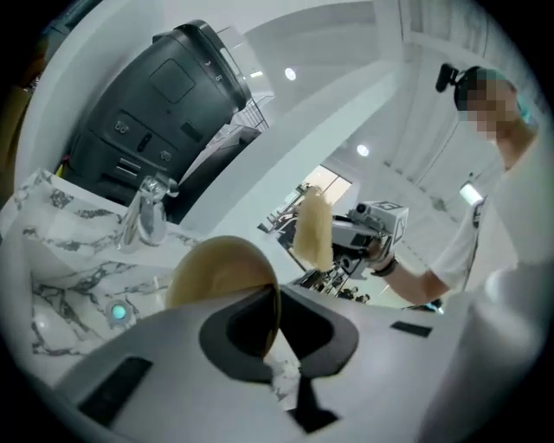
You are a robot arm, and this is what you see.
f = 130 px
Camera distance of the spot at pixel <194, 290>?
Answer:
around 12cm
distance from camera to the spot at pixel <312, 157>?
Answer:
around 53cm
Which is closer: the spot at pixel <206, 131>, the spot at pixel <379, 272>?
Answer:
the spot at pixel <379, 272>
